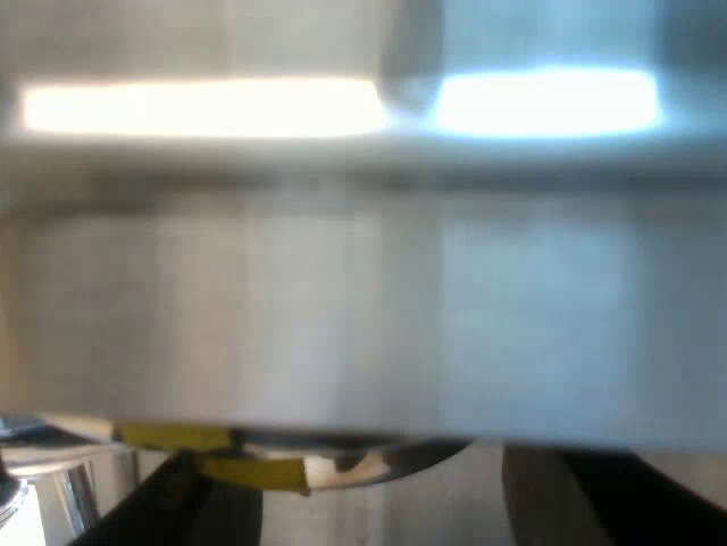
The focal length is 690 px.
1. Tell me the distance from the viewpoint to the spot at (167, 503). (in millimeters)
82 mm
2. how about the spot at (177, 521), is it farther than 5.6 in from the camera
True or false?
false
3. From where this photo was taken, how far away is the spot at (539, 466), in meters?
0.099 m
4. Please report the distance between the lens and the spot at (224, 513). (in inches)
3.7 in
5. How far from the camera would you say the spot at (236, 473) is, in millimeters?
88 mm
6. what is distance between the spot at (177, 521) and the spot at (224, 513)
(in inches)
0.6 in
